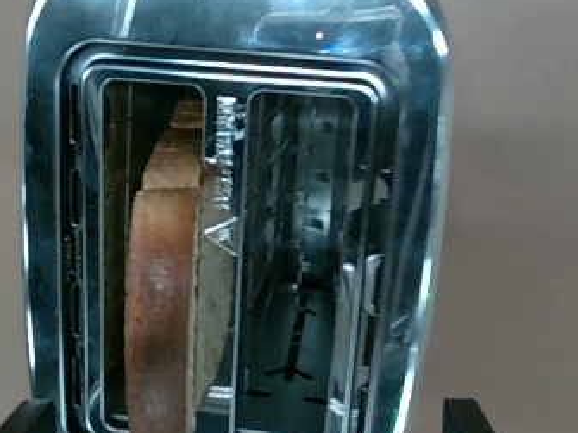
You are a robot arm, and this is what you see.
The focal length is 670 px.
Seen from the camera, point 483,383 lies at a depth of 45.5 cm.
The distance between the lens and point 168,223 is 20.8 cm.
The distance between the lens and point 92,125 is 23.6 cm.
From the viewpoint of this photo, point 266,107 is 23.7 cm away.
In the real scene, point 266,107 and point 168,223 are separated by 5.8 cm, point to point.
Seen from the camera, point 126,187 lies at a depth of 25.4 cm.
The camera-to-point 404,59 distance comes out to 21.8 cm.
